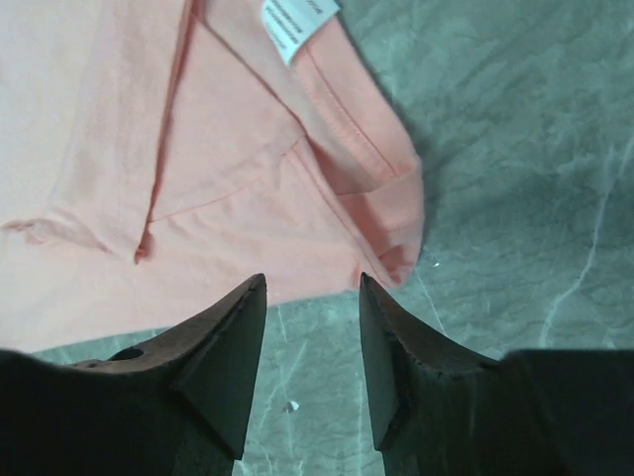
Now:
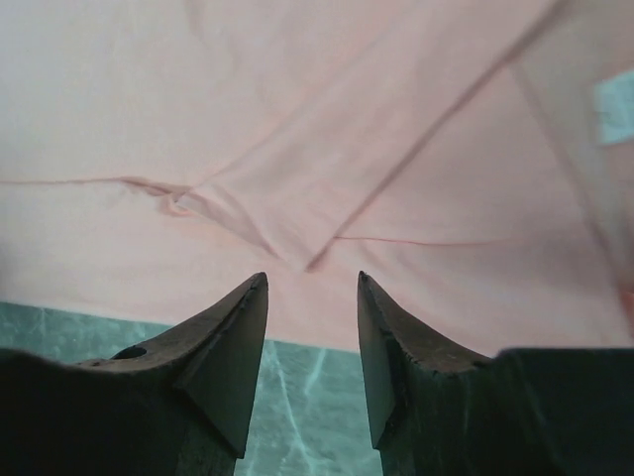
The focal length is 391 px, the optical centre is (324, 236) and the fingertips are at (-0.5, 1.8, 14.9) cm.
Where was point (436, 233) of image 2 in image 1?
[212, 191]
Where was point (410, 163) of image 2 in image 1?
[171, 135]
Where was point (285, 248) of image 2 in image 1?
[117, 244]
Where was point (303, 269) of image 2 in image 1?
[133, 258]
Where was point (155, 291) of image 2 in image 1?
[52, 317]
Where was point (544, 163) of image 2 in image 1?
[259, 100]
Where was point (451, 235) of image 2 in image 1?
[221, 189]
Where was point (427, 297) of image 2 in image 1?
[232, 253]
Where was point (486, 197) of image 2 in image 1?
[233, 145]
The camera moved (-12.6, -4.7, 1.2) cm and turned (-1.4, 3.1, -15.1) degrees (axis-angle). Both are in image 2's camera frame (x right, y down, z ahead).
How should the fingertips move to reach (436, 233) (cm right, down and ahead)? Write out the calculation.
Match in image 1: (212, 191)
Lens distortion: small
Corrected for the turn = (212, 191) rotated by (1.4, -3.1, 15.1) degrees = (206, 150)
Shift in x = 206 − 436 = -230 px
Pixels from centre = 206 − 324 = -118 px
Depth = (focal length × move right − pixels from centre × move ahead) / shift = (391 × (-12.6) − (-118) × 1.2) / (-230) = (-4926.6 − (-141.6)) / (-230) = -4785 / (-230) = 20.8 cm
Right of the camera = (x − centre x) × depth / focal length = (436 − 324) × 20.8 / 391 = 6.0 cm
Down from the camera = (y − centre y) × depth / focal length = (233 − 236) × 20.8 / 391 = -0.2 cm
Offset = (right, down, depth) − fingertips = (6.0, -0.2, 20.8) − (-0.5, 1.8, 14.9) = (6.5, -2.0, 5.9) cm
If I closed now, would that point be between the fingertips? no
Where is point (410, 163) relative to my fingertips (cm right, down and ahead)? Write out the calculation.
Match in image 1: (171, 135)
Lens distortion: small
Corrected for the turn = (171, 135) rotated by (1.4, -3.1, 15.1) degrees = (179, 82)
Shift in x = 179 − 410 = -231 px
Pixels from centre = 179 − 324 = -145 px
Depth = (focal length × move right − pixels from centre × move ahead) / shift = (391 × (-12.6) − (-145) × 1.2) / (-231) = (-4926.6 − (-174)) / (-231) = -4752.6 / (-231) = 20.6 cm
Right of the camera = (x − centre x) × depth / focal length = (410 − 324) × 20.6 / 391 = 4.5 cm
Down from the camera = (y − centre y) × depth / focal length = (163 − 236) × 20.6 / 391 = -3.8 cm
Offset = (right, down, depth) − fingertips = (4.5, -3.8, 20.6) − (-0.5, 1.8, 14.9) = (5.0, -5.6, 5.7) cm
If I closed now, would that point be between the fingertips? no
